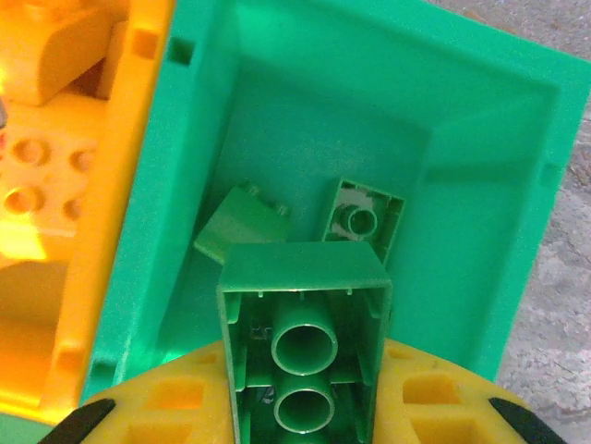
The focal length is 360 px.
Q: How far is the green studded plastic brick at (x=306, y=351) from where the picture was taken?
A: 7.9 cm
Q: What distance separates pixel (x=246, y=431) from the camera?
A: 8.0 cm
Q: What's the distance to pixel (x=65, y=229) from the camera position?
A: 12.1 cm
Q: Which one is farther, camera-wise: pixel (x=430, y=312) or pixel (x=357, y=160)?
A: pixel (x=357, y=160)
